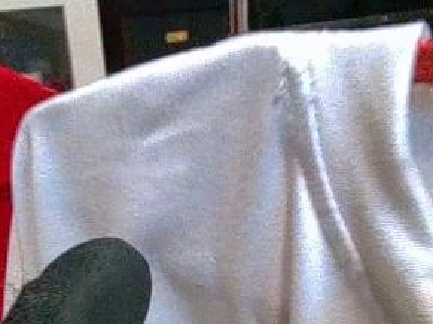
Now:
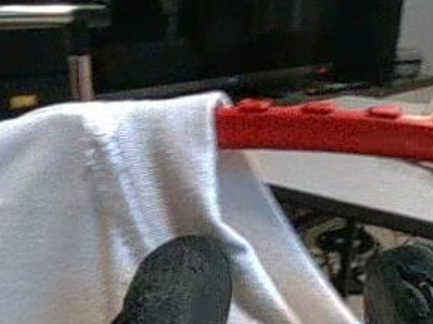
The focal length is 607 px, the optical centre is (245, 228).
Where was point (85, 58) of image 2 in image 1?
out of view
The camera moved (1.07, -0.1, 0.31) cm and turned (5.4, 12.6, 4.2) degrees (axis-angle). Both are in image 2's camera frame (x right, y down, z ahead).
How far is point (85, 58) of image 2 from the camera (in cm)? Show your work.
Match in image 1: out of view, so can't triangulate
Depth ≈ 68.4 cm
